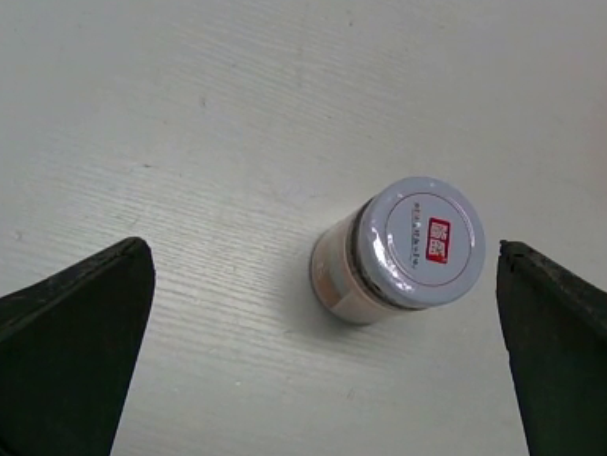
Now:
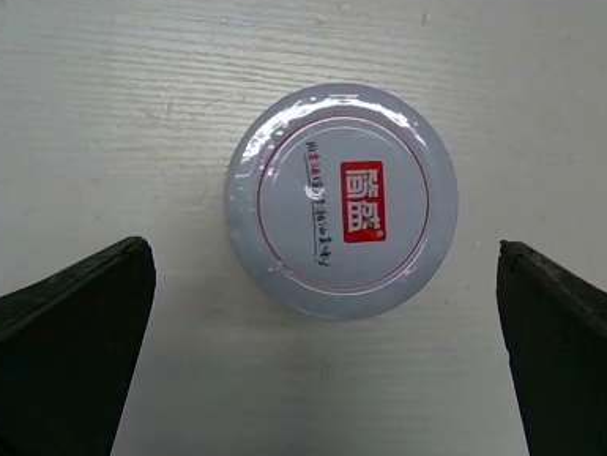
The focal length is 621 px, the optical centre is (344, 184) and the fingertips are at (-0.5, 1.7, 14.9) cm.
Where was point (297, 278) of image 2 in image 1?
[398, 271]
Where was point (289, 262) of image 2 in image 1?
[396, 260]
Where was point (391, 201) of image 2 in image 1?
[452, 244]
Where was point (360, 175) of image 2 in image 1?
[438, 227]
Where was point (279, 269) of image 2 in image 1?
[389, 264]
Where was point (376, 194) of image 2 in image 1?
[444, 238]
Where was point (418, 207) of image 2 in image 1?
[464, 252]
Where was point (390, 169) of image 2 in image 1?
[454, 228]
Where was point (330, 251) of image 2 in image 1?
[417, 261]
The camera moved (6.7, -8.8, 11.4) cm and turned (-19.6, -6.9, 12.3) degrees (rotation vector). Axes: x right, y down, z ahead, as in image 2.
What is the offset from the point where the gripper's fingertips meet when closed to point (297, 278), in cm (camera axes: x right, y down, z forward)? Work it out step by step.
In image 1: (398, 271)
Lens distortion: small
With the camera's turn undone = (398, 271) rotated by (19.6, 6.9, -12.3) degrees = (471, 35)
Shift in y = 35 − 278 = -243 px
Pixels from centre = 35 − 184 = -149 px
Depth = (focal length × move down − pixels from centre × move ahead) / shift = (621 × (-8.8) − (-149) × 11.4) / (-243) = (-5464.8 − (-1698.6)) / (-243) = -3766.2 / (-243) = 15.5 cm
Right of the camera = (x − centre x) × depth / focal length = (297 − 344) × 15.5 / 621 = -1.2 cm
Down from the camera = (y − centre y) × depth / focal length = (278 − 184) × 15.5 / 621 = 2.3 cm
Offset = (right, down, depth) − fingertips = (-1.2, 2.3, 15.5) − (-0.5, 1.7, 14.9) = (-0.7, 0.6, 0.6) cm
Between the fingers? yes
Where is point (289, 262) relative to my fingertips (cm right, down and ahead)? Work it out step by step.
In image 1: (396, 260)
Lens distortion: small
With the camera's turn undone = (396, 260) rotated by (19.6, 6.9, -12.3) degrees = (467, 24)
Shift in y = 24 − 262 = -238 px
Pixels from centre = 24 − 184 = -160 px
Depth = (focal length × move down − pixels from centre × move ahead) / shift = (621 × (-8.8) − (-160) × 11.4) / (-238) = (-5464.8 − (-1824)) / (-238) = -3640.8 / (-238) = 15.3 cm
Right of the camera = (x − centre x) × depth / focal length = (289 − 344) × 15.3 / 621 = -1.4 cm
Down from the camera = (y − centre y) × depth / focal length = (262 − 184) × 15.3 / 621 = 1.9 cm
Offset = (right, down, depth) − fingertips = (-1.4, 1.9, 15.3) − (-0.5, 1.7, 14.9) = (-0.9, 0.2, 0.4) cm
Between the fingers? yes
